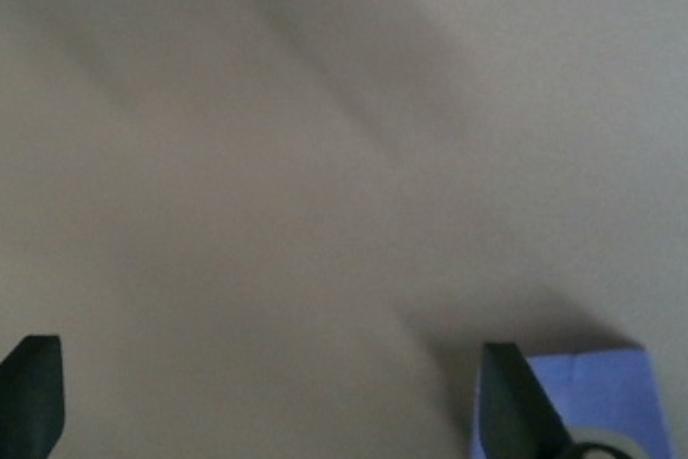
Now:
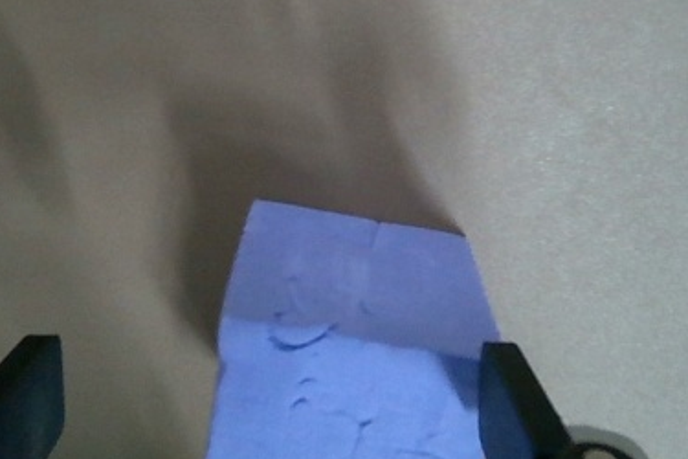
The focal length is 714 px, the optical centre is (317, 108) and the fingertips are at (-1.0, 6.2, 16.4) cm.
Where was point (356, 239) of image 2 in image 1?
[559, 377]
